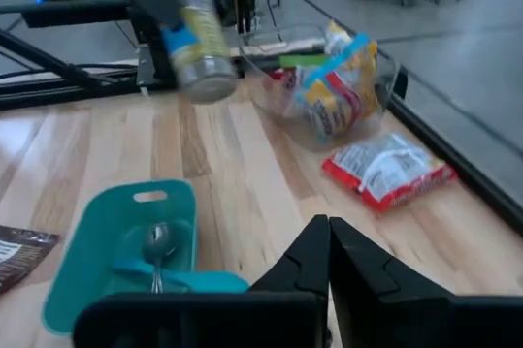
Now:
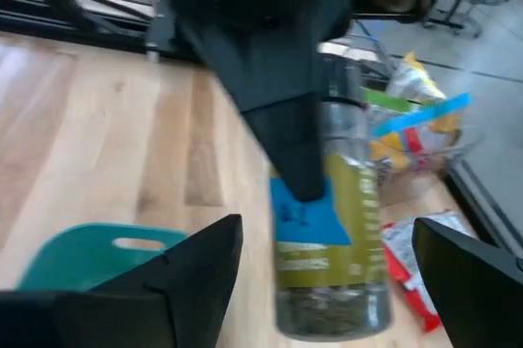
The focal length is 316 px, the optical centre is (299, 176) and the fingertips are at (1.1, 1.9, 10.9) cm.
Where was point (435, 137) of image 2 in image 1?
[351, 74]
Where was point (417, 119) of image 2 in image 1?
[333, 65]
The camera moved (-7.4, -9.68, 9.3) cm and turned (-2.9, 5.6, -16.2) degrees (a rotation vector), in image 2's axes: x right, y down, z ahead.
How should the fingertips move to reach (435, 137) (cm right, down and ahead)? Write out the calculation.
Same point in image 1: (351, 74)
Lens distortion: small
With the camera's turn undone = (351, 74) rotated by (2.9, -5.6, 16.2) degrees = (349, 72)
Parallax in x = 349 − 435 = -86 px
Pixels from centre = 349 − 299 = 50 px
Depth = (focal length × move right − pixels from centre × move ahead) / parallax = (316 × (-7.4) − 50 × 9.3) / (-86) = (-2338.4 − 465) / (-86) = -2803.4 / (-86) = 32.6 cm
Right of the camera = (x − centre x) × depth / focal length = (435 − 299) × 32.6 / 316 = 14.0 cm
Down from the camera = (y − centre y) × depth / focal length = (137 − 176) × 32.6 / 316 = -4.0 cm
Offset = (right, down, depth) − fingertips = (14.0, -4.0, 32.6) − (1.1, 1.9, 10.9) = (12.9, -5.9, 21.7) cm
Is that point where the fingertips would close? no
